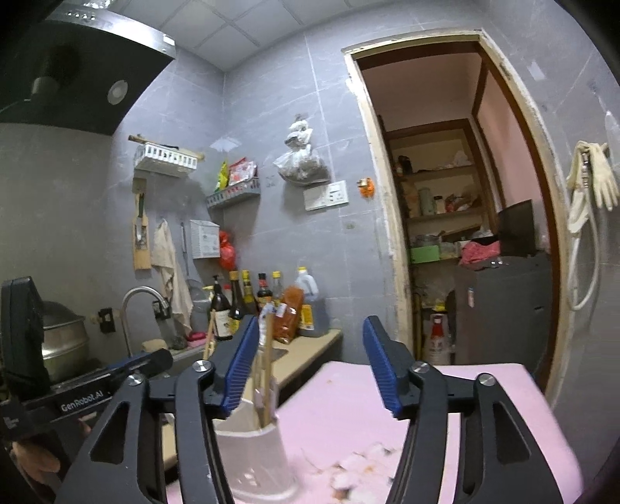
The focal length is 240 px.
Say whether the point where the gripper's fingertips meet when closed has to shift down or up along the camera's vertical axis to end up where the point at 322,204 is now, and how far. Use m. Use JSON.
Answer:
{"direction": "up", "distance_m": 0.242}

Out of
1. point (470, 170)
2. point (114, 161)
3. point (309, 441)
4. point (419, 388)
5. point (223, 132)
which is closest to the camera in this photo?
point (419, 388)

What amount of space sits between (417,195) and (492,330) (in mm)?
1352

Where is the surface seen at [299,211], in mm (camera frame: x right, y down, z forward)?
(-31, -189, 932)

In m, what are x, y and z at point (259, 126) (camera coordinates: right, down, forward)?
(-0.232, -0.644, 1.016)

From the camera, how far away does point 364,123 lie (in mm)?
801

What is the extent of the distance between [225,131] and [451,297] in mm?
1834

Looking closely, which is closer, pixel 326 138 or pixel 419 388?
pixel 419 388

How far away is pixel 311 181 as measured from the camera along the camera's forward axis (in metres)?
0.860

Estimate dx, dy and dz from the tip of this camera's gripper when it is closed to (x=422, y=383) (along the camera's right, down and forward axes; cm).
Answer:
(4.0, 0.8, -5.9)

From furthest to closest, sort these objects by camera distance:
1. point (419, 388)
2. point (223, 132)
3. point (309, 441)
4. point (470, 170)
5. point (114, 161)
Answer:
1. point (470, 170)
2. point (223, 132)
3. point (114, 161)
4. point (309, 441)
5. point (419, 388)

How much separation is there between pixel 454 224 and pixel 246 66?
6.443ft

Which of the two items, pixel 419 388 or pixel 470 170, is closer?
pixel 419 388

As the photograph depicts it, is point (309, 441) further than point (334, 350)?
No

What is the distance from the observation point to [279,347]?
2.467 feet

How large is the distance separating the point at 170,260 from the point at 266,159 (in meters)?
0.599

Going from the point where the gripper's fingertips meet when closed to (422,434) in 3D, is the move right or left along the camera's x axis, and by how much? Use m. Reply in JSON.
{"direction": "right", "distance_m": 0.031}

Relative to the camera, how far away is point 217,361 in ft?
0.276

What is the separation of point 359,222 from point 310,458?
735mm

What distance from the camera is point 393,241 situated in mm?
788

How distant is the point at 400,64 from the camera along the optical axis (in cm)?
123.3

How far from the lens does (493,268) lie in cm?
89.7

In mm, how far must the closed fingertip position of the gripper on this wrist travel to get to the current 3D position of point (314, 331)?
713

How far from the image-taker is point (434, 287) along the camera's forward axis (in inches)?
72.14

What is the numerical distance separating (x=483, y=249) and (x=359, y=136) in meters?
1.306

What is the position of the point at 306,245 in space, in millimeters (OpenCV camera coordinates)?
(-3, -50, 924)

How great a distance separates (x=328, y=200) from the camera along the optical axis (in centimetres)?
87.2
